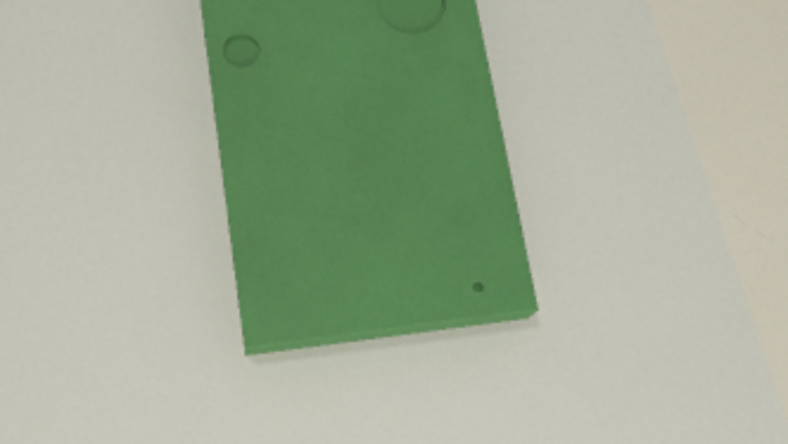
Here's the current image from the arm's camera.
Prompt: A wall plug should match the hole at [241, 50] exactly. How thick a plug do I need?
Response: Approx. 1.4cm

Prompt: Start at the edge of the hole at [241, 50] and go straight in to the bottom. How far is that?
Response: Approx. 0.3cm

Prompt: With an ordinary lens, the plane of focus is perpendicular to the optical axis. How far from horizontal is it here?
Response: Approx. 20°

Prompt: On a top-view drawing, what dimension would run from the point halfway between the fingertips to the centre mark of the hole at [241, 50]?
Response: Approx. 17.9cm

